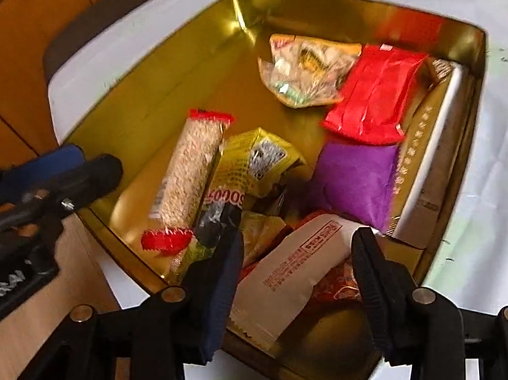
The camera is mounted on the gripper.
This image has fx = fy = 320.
How wide is the purple packet @ (357,182), so I know how far to open the claw? Answer in a sentence. Answer: Width-wise, the purple packet @ (357,182) comes in at 48 mm.
In this image, which is closer: the red-and-white wafer packet @ (297,278) or the grain bar @ (190,172)? Answer in a sentence. Answer: Between the grain bar @ (190,172) and the red-and-white wafer packet @ (297,278), the nearer to the camera turns out to be the red-and-white wafer packet.
Which sits further from the lens, the red packet @ (375,95) or the purple packet @ (357,182)? Answer in a sentence. Answer: In this photo, of the purple packet @ (357,182) and the red packet @ (375,95), the more distant one is the red packet.
